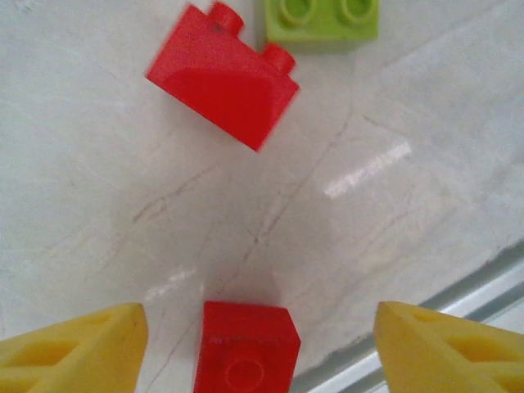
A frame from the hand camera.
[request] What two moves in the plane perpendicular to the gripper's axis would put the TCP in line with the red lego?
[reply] Left: 0.4 cm / down: 1.8 cm
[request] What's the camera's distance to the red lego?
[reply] 10.2 cm
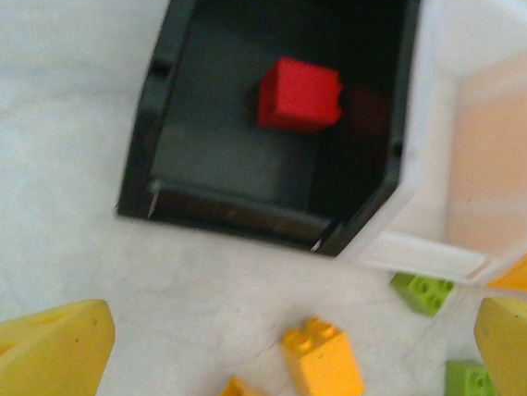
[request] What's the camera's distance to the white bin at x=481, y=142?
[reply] 27.3 cm
